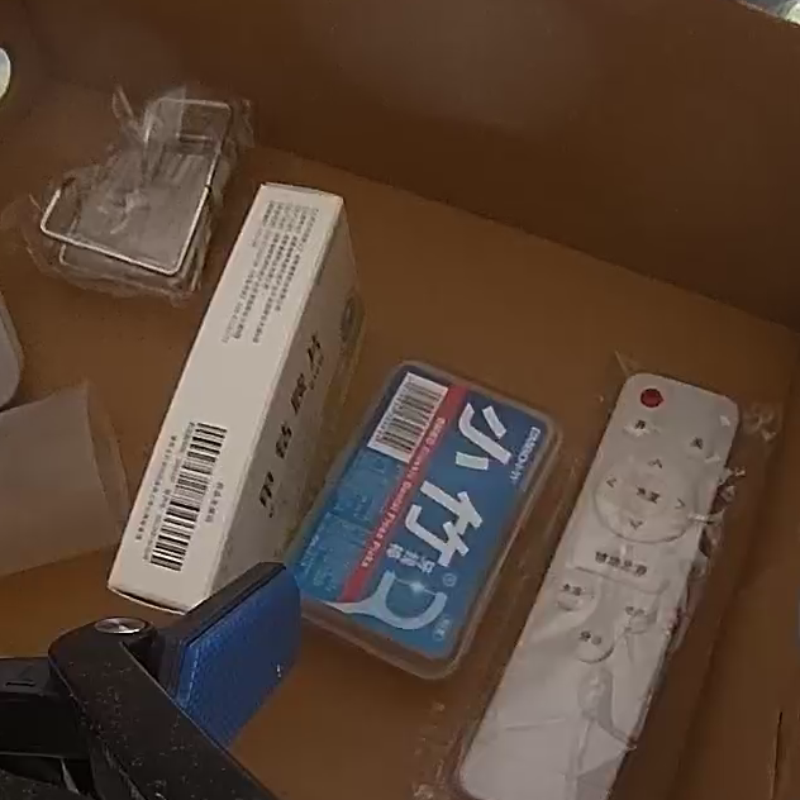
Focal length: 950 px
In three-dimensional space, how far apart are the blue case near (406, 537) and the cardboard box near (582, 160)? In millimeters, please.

133 mm

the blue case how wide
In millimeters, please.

54 mm

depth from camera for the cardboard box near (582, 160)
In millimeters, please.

304 mm

